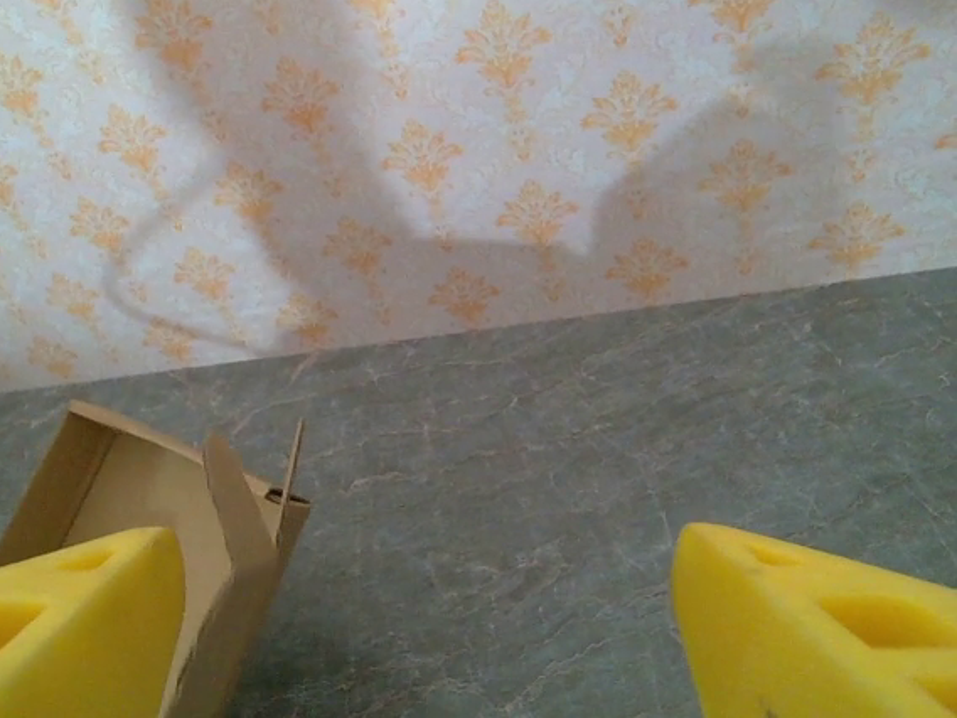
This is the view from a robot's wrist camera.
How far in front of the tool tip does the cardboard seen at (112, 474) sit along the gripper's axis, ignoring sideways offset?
222 millimeters
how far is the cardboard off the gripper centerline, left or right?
Left: 176 millimeters
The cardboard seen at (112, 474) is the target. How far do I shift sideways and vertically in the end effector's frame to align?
Left: 176 millimeters / down: 173 millimeters
